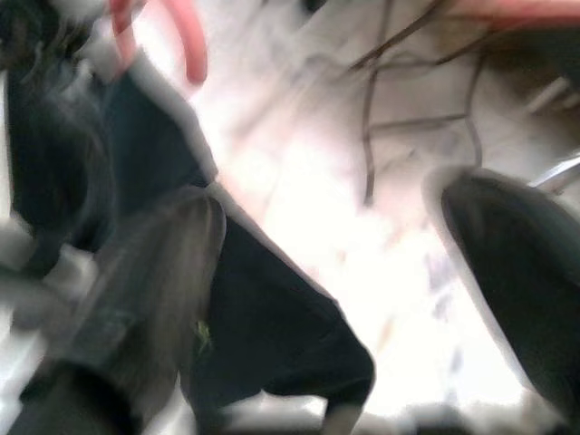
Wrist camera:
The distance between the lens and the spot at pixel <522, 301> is 0.069 metres.
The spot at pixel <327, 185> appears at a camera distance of 1.070 metres.
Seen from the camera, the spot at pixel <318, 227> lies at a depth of 0.996 metres.
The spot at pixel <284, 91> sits 1.228 metres from the camera.
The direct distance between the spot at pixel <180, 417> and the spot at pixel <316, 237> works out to 0.914 metres.
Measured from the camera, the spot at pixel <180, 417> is 0.072 metres away.
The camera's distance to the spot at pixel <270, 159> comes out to 1.074 metres.
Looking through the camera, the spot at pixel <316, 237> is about 0.981 metres away.
